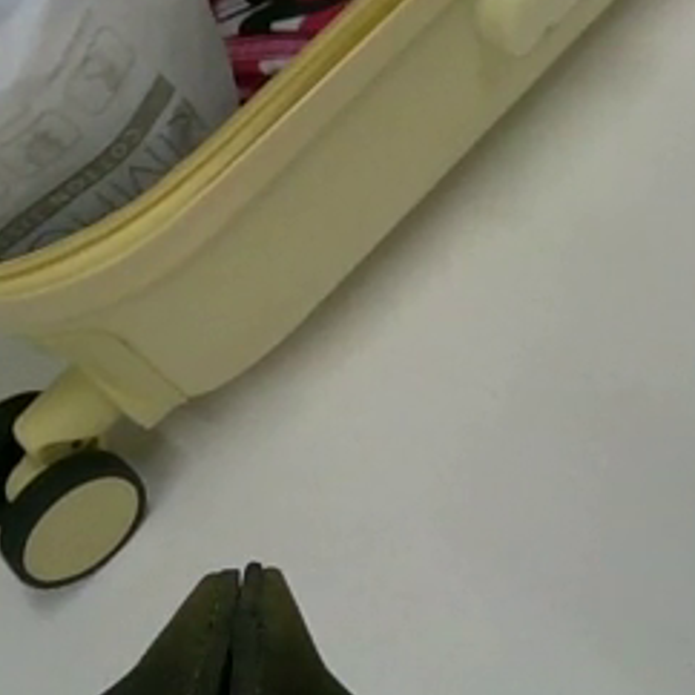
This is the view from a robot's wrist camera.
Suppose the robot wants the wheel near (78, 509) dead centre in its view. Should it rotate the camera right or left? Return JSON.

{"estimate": "left"}

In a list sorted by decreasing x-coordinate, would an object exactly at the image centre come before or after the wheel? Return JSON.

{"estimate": "before"}

